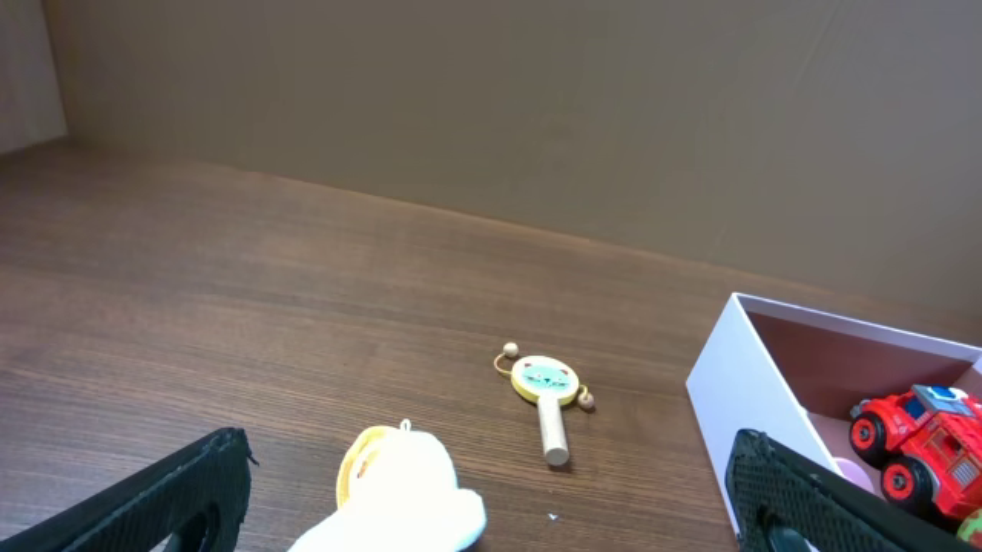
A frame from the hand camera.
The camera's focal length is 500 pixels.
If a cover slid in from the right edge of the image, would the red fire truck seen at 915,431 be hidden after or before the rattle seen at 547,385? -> before
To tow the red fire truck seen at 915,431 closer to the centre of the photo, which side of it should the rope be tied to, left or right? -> left
